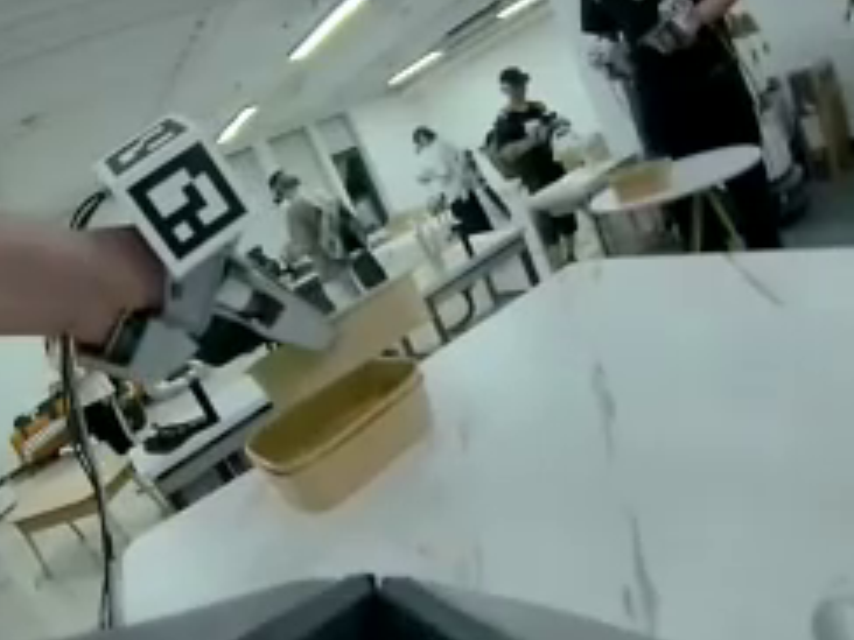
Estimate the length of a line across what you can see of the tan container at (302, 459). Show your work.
Physical size: about 15.5 cm
Edge pixels: (269, 481), (422, 390)
Apparent size = sqrt((422 - 269)^2 + (481 - 390)^2) = 178 px
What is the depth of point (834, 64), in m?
2.555
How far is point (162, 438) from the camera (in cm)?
172.1
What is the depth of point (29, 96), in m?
3.045
